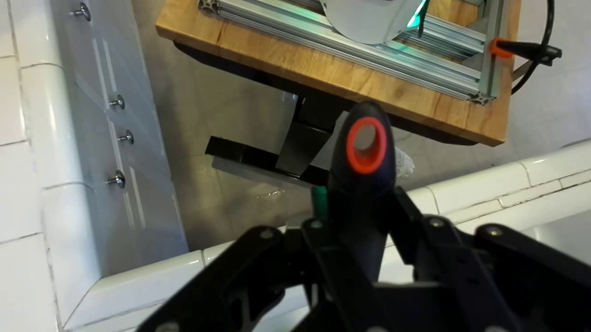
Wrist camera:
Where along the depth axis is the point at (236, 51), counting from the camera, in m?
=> 0.540
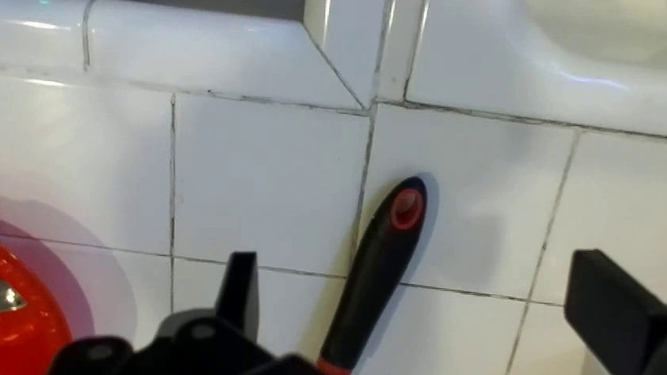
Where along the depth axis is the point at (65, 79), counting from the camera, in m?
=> 0.317
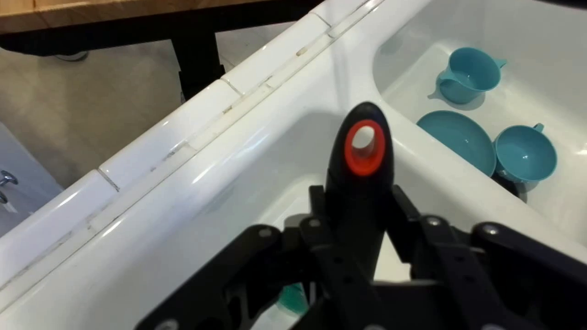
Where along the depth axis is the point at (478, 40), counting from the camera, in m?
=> 0.638
